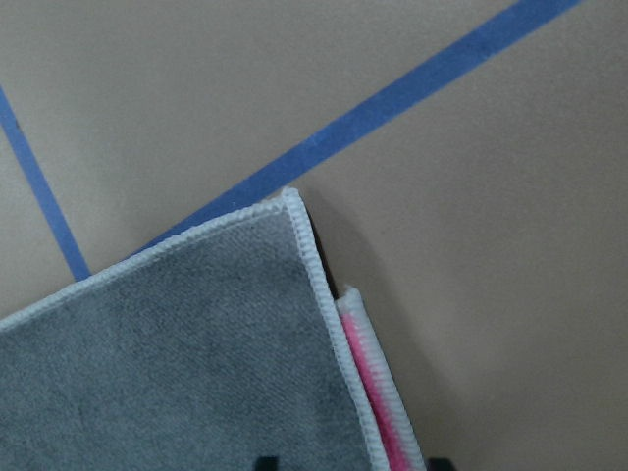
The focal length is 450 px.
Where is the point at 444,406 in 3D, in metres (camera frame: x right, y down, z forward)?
(0.045, 0.059, 0.154)

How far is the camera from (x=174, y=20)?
17.5cm

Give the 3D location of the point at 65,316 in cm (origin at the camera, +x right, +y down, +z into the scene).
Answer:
(-11.1, 3.7, 20.1)

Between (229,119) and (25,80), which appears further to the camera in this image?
(25,80)

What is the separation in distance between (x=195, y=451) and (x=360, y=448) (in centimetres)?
7.1

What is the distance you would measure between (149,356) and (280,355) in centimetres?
5.9

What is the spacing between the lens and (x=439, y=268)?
15.0 cm

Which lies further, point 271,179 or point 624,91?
point 271,179

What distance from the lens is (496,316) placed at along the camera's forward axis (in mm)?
146

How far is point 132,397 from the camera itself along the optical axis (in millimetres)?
192

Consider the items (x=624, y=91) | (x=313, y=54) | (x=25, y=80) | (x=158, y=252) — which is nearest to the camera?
(x=624, y=91)

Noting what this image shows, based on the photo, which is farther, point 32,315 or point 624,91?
point 32,315

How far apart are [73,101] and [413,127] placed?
0.147 meters

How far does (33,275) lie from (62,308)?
0.095 ft

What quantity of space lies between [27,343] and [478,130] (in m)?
0.213

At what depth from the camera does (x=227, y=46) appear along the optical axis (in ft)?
0.553

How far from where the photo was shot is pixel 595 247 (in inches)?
5.27

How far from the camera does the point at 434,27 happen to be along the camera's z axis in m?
0.143

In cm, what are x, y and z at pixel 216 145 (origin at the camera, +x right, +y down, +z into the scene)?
(-3.8, -3.4, 17.4)

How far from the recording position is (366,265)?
0.159 m

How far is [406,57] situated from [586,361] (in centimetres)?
11.0

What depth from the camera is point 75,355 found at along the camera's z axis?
0.201 m

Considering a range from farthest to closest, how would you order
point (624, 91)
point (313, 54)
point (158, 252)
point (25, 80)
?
point (25, 80), point (158, 252), point (313, 54), point (624, 91)
